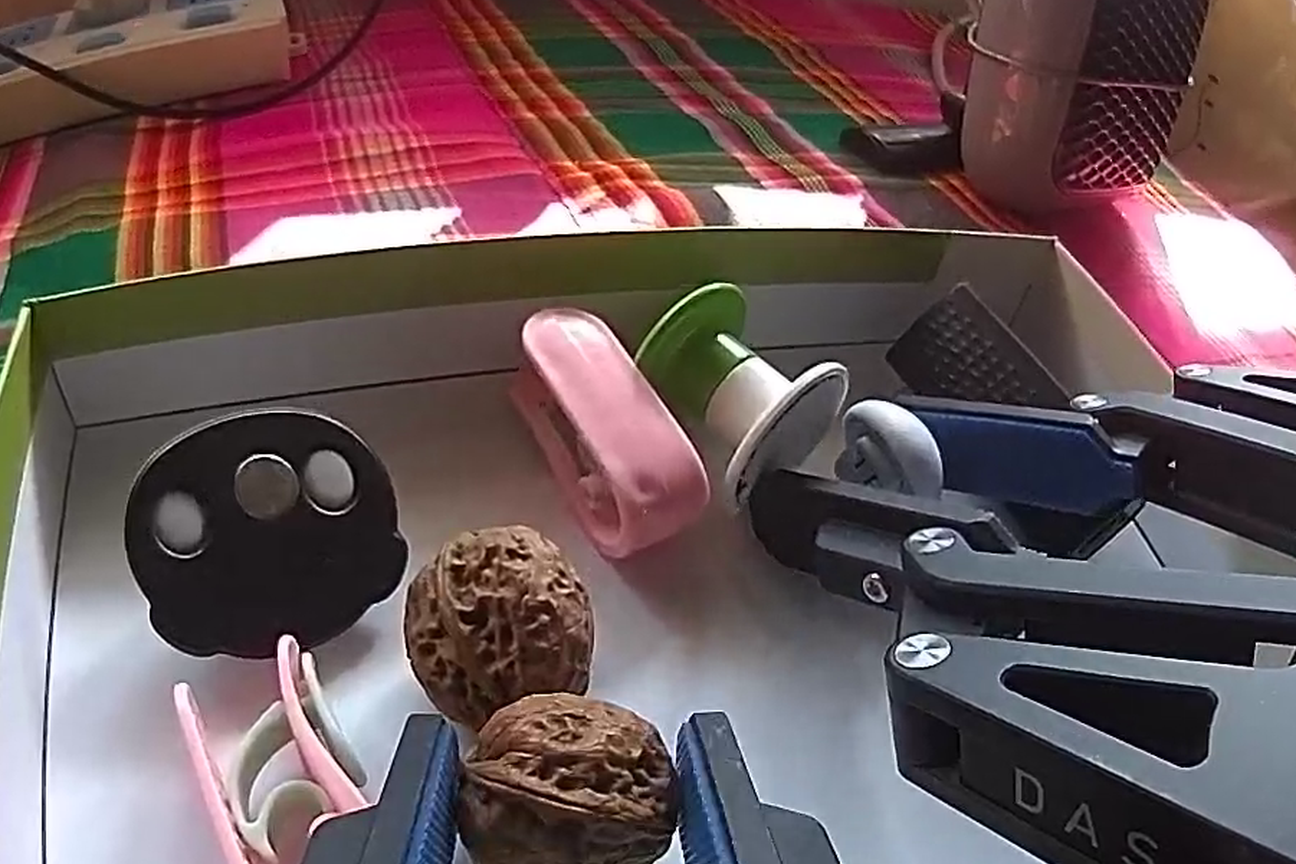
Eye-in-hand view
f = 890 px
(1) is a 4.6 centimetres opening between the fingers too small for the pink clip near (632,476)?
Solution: no
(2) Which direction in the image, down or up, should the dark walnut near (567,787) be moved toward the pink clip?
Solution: up
